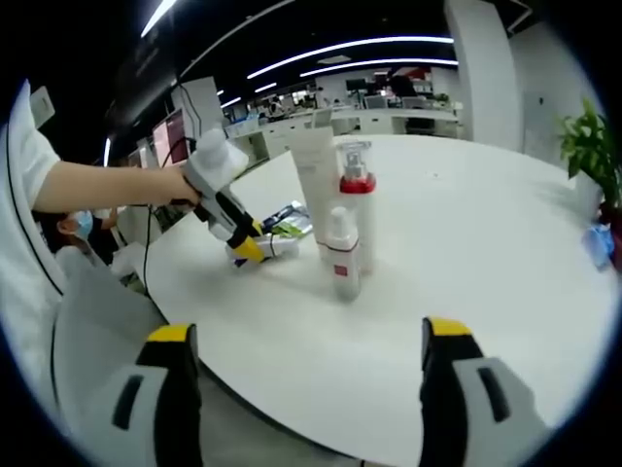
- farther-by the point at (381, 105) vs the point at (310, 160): 293.6 cm
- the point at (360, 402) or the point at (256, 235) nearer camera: The point at (360, 402)
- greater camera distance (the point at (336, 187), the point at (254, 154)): The point at (254, 154)
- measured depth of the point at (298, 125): 248.7 cm
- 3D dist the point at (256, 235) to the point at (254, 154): 384.8 cm
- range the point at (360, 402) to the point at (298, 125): 284.7 cm
